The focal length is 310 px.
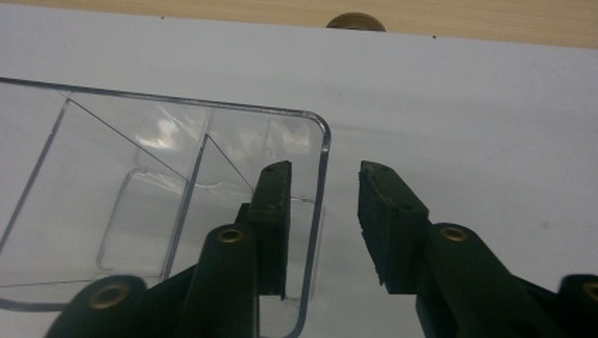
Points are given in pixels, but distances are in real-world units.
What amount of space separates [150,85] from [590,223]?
0.909 ft

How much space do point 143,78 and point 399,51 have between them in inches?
7.01

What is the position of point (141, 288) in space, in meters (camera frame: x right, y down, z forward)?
(-0.031, 0.024, 0.060)

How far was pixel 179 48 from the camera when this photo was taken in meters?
0.221

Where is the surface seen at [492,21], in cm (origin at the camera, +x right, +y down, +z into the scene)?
(14.5, -11.0, 22.7)

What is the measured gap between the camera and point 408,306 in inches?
6.14

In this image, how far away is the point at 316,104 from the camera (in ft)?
0.645

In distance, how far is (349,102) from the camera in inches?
7.67

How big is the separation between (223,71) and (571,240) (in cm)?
22.7

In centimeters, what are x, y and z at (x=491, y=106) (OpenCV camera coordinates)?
(11.8, -3.8, 18.6)

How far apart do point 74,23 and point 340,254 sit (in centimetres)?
26.5

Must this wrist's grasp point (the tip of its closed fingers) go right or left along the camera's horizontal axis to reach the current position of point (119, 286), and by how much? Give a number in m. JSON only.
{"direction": "left", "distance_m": 0.044}

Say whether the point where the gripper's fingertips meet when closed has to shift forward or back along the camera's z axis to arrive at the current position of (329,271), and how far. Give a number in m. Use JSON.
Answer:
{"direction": "forward", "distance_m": 0.052}

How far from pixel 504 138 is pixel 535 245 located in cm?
6.2

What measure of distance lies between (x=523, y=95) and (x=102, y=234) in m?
0.269

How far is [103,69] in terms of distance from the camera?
22.0 centimetres

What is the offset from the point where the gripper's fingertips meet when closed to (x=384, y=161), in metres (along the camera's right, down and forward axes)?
(0.042, -0.011, 0.069)

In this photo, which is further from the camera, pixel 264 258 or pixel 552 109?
pixel 552 109

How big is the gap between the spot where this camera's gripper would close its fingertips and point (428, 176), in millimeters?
92

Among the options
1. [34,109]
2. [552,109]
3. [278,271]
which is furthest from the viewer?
[34,109]

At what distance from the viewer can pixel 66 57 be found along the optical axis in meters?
0.227

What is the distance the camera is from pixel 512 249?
0.160 metres

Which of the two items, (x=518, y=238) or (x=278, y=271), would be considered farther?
(x=518, y=238)

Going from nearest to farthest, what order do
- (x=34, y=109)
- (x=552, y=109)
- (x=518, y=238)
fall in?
(x=518, y=238), (x=552, y=109), (x=34, y=109)

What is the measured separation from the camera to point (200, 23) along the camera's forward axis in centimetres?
22.8

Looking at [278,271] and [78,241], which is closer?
[278,271]

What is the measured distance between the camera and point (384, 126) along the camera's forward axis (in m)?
0.188
